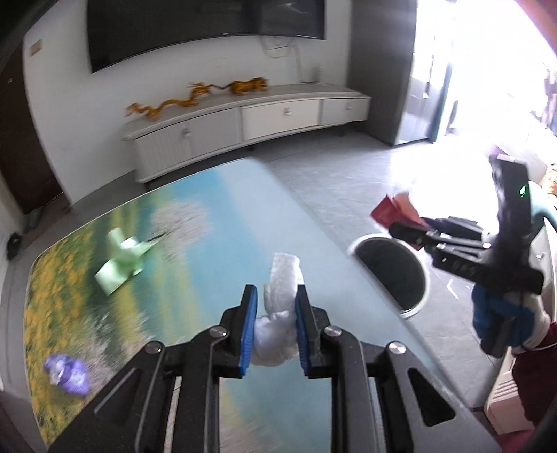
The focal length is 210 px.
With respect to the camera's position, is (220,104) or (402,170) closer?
(220,104)

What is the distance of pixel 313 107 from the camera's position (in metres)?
1.259

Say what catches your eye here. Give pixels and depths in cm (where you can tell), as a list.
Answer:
- white TV cabinet [244,122]: 110.5 cm
- crumpled green paper [122,261]: 21.6 cm
- purple wrapper [66,373]
- bin [393,268]: 57.4 cm
- red carton [392,211]: 20.9 cm
- crumpled white tissue [280,303]: 10.4 cm

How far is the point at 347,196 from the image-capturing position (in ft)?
3.546

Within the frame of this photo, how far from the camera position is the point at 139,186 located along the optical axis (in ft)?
3.660

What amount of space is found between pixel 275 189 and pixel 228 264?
0.514 ft

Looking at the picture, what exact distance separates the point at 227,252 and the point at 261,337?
0.612 ft

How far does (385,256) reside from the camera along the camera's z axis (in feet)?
1.884

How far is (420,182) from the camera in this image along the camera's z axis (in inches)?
48.67

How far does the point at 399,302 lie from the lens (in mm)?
549

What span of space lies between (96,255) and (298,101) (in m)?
1.346

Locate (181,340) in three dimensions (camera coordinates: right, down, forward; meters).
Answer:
(-0.101, 0.112, 0.192)

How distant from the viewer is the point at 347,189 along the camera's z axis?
3.674 ft

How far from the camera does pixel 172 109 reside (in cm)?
94.8

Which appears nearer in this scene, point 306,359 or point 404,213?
point 306,359

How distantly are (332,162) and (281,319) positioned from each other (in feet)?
4.468

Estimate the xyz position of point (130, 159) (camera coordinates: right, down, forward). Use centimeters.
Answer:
(-92.8, -48.0, 107.5)

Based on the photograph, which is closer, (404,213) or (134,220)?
(404,213)
